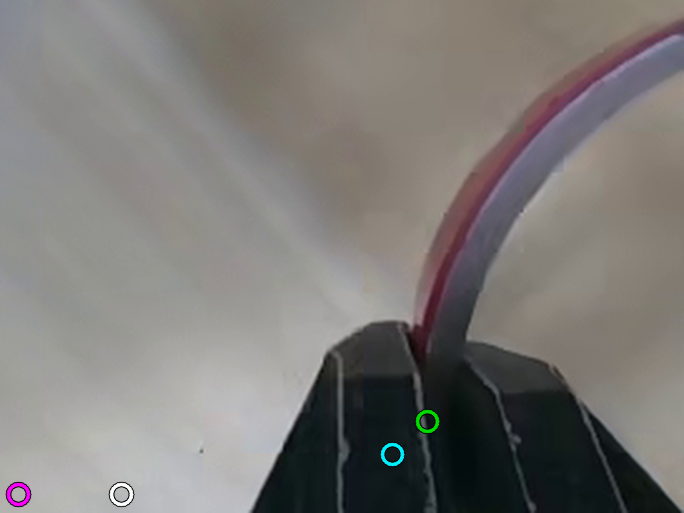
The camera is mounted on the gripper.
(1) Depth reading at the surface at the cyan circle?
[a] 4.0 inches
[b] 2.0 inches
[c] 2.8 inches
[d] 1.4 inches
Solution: [c]
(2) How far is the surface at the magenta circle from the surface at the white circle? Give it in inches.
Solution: 0.6 inches
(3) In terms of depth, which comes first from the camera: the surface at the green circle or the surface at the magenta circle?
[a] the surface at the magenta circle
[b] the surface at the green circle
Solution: [b]
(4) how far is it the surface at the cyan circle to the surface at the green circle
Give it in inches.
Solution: 0.2 inches
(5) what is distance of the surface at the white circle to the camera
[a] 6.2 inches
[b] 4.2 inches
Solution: [a]
